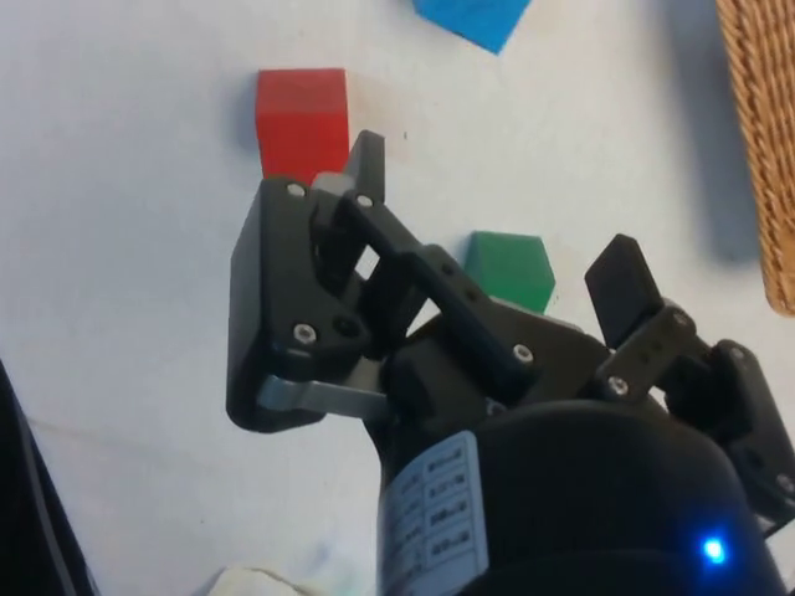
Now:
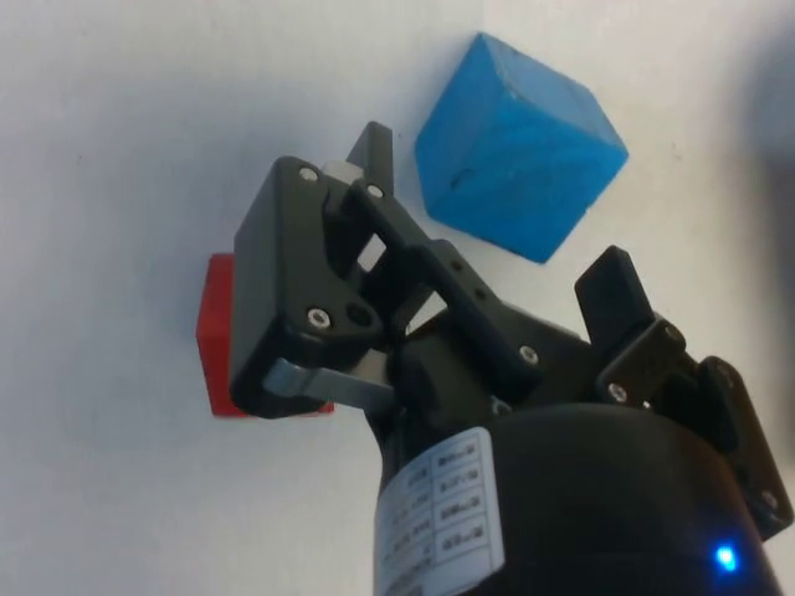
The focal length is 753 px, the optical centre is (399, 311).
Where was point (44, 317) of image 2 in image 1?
[137, 126]
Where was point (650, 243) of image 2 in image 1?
[584, 65]
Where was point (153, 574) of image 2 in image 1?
[207, 369]
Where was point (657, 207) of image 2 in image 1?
[587, 34]
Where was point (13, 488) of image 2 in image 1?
[103, 283]
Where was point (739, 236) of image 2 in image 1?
[650, 59]
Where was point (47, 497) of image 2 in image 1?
[129, 292]
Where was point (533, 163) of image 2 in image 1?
out of view
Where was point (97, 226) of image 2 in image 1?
[179, 48]
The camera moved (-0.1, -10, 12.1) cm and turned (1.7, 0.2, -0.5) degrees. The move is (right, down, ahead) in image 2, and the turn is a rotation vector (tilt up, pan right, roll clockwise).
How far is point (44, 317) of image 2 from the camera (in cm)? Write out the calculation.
Match in image 1: (137, 126)
Lens distortion: small
Corrected for the turn = (137, 126) rotated by (-1.7, -0.2, 0.5) degrees = (137, 147)
Disparity in y = 147 - 317 = -170 px
Pixels from centre = 147 - 311 = -164 px
Depth = (focal length * move down - pixels from centre * move ahead) / disparity = (753 * (-10) - (-164) * 12.1) / (-170) = (-7530 - (-1984.4)) / (-170) = -5545.6 / (-170) = 32.6 cm
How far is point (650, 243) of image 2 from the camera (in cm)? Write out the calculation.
Match in image 1: (584, 65)
Lens distortion: small
Corrected for the turn = (584, 65) rotated by (-1.7, -0.2, 0.5) degrees = (582, 91)
Disparity in y = 91 - 243 = -152 px
Pixels from centre = 91 - 311 = -220 px
Depth = (focal length * move down - pixels from centre * move ahead) / disparity = (753 * (-10) - (-220) * 12.1) / (-152) = (-7530 - (-2662)) / (-152) = -4868 / (-152) = 32.0 cm
